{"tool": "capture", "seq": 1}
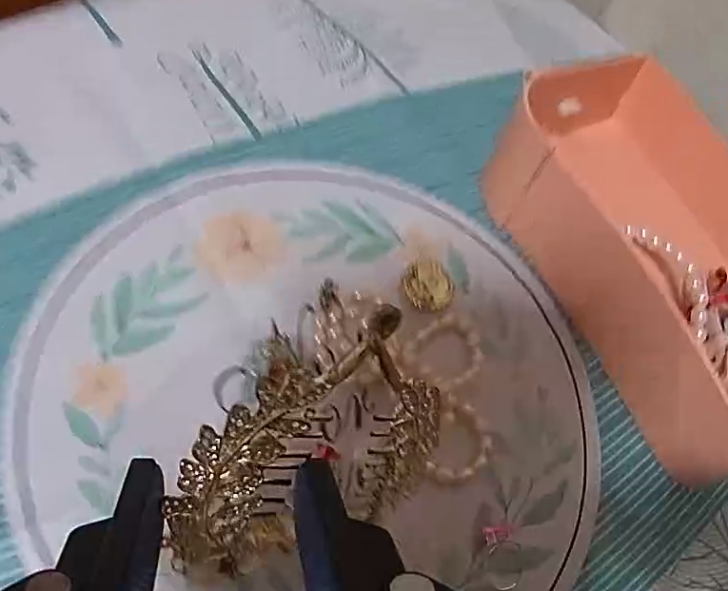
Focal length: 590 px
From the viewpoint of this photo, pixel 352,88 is 0.262 m away.
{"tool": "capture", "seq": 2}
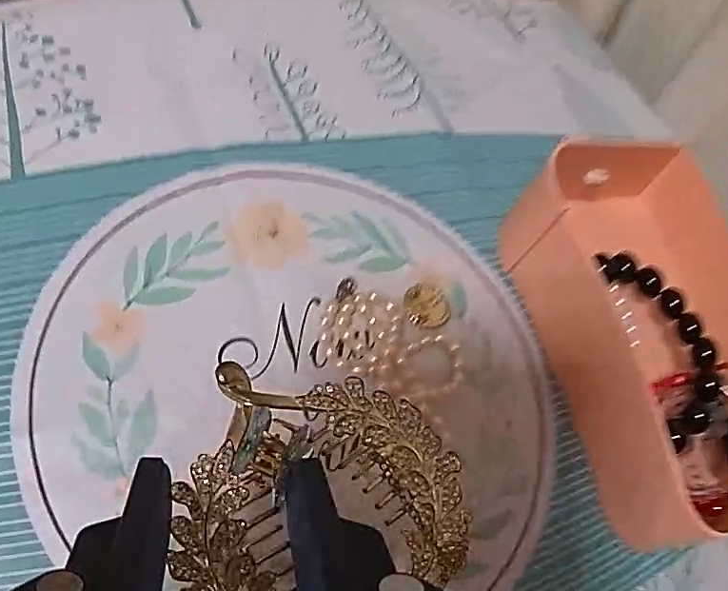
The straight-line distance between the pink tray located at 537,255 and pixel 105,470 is 0.184 m.
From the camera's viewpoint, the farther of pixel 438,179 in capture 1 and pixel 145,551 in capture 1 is pixel 438,179 in capture 1.
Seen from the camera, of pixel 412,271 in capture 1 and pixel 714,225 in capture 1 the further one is pixel 714,225 in capture 1.
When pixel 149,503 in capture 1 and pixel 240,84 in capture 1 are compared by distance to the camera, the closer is pixel 149,503 in capture 1.
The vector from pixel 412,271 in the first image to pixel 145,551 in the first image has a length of 0.144 m.
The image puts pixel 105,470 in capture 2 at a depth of 0.165 m.
